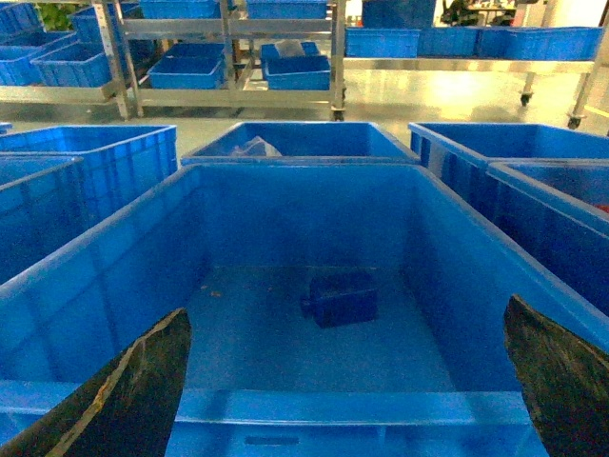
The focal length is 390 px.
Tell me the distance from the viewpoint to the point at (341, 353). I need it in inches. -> 15.7
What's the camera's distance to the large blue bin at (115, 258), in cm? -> 30.7
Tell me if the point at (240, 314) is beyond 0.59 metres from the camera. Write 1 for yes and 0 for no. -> 0
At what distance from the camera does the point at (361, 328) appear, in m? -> 0.432
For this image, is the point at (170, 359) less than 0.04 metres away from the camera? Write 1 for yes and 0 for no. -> 0
